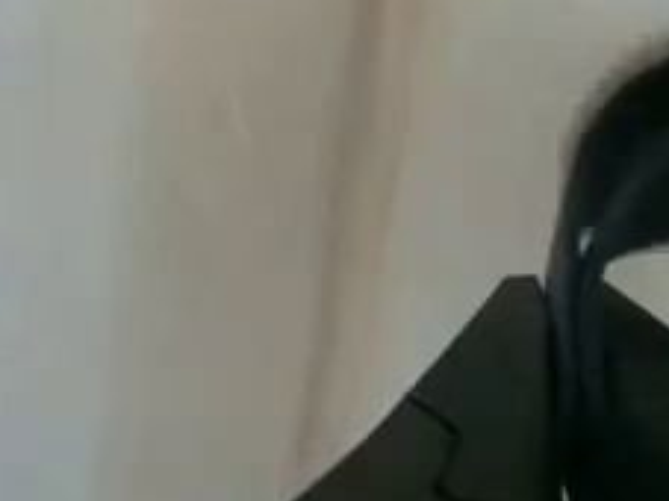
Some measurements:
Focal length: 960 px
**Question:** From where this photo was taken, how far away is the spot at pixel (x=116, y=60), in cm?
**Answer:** 14.2 centimeters

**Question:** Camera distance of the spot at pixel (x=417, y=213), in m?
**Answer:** 0.142 meters

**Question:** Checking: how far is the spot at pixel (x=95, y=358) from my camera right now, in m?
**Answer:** 0.154 meters

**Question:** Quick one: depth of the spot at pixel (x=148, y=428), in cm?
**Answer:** 15.6 centimeters

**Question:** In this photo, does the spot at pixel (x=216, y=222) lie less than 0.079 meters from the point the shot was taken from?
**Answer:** Nope

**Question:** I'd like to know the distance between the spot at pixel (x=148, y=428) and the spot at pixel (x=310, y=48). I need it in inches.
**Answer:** 2.5 inches

